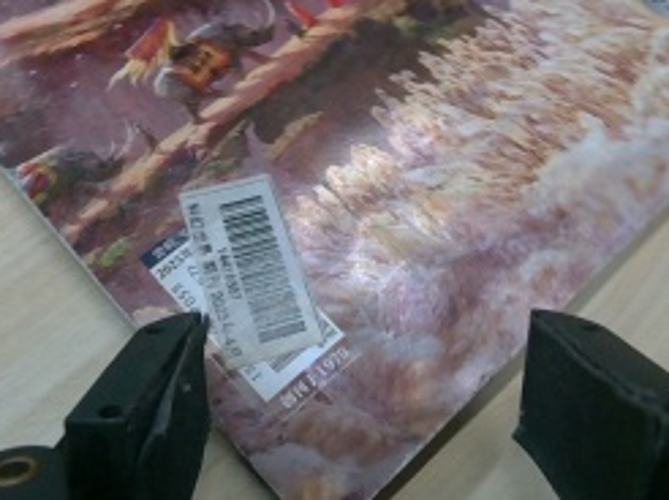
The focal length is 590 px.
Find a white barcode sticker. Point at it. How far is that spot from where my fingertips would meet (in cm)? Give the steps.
Where the fingertips would meet: pixel (371, 349), depth ~ 11.4 cm
White barcode sticker: pixel (254, 273), depth ~ 12.7 cm
Ahead = object depth - fingertip depth = 12.7 - 11.4 = 1.3 cm
Right of the fingertips ~ -2.4 cm
Down from the fingertips ~ -1.5 cm
Distance = sqrt(ahead**2 + right**2 + down**2) = sqrt(1.3**2 + (-2.4)**2 + (-1.5)**2) = 3.1 cm
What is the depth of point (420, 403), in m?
0.117
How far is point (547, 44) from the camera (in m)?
0.148
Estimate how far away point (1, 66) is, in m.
0.145
